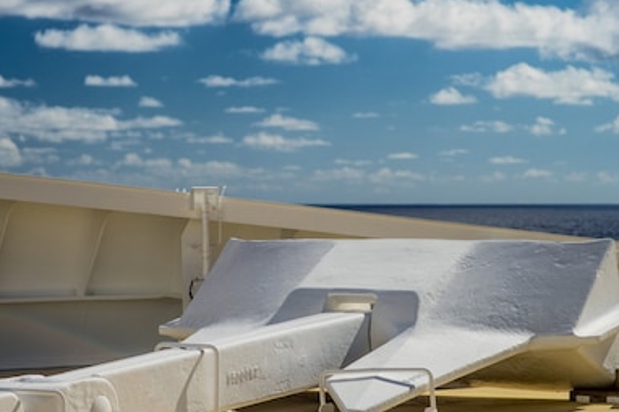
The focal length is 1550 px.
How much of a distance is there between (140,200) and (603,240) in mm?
6345

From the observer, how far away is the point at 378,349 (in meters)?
12.2

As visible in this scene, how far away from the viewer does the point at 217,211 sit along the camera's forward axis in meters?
17.5

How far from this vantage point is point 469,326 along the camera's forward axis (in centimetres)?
1252

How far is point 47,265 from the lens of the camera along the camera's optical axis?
708 inches

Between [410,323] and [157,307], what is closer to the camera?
[410,323]

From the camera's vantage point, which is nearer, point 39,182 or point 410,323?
point 410,323

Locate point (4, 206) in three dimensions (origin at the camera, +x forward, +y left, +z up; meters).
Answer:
(17.54, 3.45, -0.01)

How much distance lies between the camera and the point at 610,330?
1266 cm

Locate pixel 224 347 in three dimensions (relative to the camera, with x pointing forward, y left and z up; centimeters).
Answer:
(1106, 61, -101)

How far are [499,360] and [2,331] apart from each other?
7305 mm

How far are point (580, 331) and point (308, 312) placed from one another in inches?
89.4

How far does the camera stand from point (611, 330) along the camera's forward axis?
12.7 m

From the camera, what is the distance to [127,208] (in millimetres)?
17523

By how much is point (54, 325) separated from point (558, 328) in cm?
737

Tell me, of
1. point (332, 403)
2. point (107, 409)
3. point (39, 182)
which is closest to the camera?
point (107, 409)

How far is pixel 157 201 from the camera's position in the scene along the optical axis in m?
17.7

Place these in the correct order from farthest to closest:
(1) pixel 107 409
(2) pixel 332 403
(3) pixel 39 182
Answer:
1. (3) pixel 39 182
2. (2) pixel 332 403
3. (1) pixel 107 409

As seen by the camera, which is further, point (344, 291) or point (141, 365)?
point (344, 291)

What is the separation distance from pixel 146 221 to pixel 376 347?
6.54 metres

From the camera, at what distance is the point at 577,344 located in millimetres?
12285

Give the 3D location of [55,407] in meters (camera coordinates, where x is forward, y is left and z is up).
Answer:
(9.39, 1.53, -1.22)

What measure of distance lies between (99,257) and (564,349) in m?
7.48
